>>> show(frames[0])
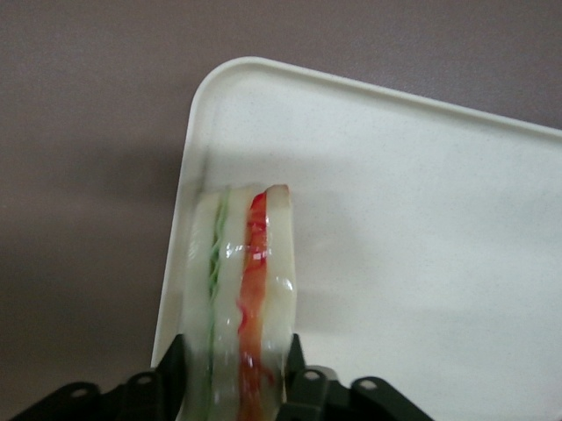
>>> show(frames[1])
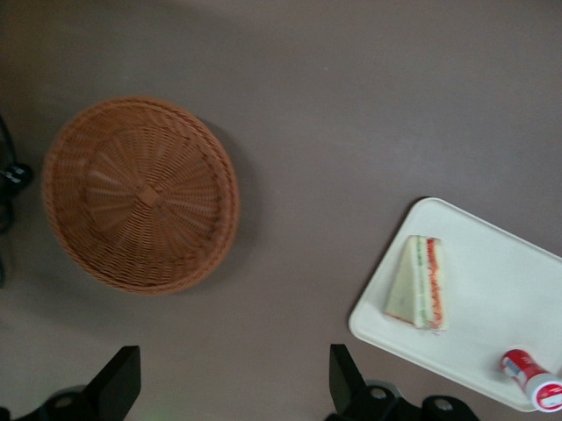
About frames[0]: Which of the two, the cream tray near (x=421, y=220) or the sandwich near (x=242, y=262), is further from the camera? cream tray
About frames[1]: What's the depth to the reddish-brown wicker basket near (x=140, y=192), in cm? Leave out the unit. 52.7
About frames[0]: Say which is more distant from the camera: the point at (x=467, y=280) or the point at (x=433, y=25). point at (x=467, y=280)
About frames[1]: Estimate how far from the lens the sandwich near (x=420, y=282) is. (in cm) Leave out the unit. 49.6
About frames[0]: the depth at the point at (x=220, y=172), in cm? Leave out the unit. 20.5
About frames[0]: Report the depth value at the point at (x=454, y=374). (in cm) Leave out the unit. 22.6
